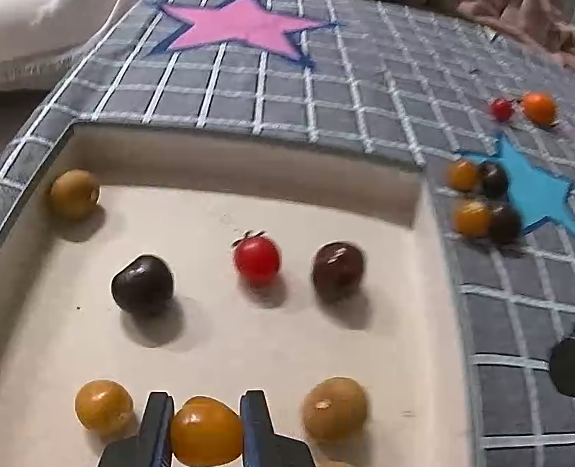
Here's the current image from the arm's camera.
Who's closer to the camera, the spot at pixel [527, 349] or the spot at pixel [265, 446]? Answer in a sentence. For the spot at pixel [527, 349] versus the spot at pixel [265, 446], closer to the camera is the spot at pixel [265, 446].
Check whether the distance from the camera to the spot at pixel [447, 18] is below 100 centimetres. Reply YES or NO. YES.
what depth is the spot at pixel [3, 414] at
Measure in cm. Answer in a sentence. Relative to the camera, the spot at pixel [3, 414] sits at a depth of 14.2 centimetres.
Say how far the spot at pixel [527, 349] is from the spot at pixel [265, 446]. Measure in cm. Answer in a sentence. A straight line from the spot at pixel [527, 349] to the spot at pixel [265, 446] would be 18.9 centimetres long.
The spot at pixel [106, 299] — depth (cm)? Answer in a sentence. Seen from the camera, the spot at pixel [106, 299] lies at a depth of 18.9 centimetres.
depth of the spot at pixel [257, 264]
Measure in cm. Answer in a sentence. The z-distance from the camera to the spot at pixel [257, 264] is 19.7 centimetres.
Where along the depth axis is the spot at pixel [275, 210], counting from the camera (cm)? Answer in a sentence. The camera is separated from the spot at pixel [275, 210] by 24.5 centimetres.
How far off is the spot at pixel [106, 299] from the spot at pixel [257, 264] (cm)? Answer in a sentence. The Euclidean distance from the spot at pixel [257, 264] to the spot at pixel [106, 299] measures 7.2 centimetres.
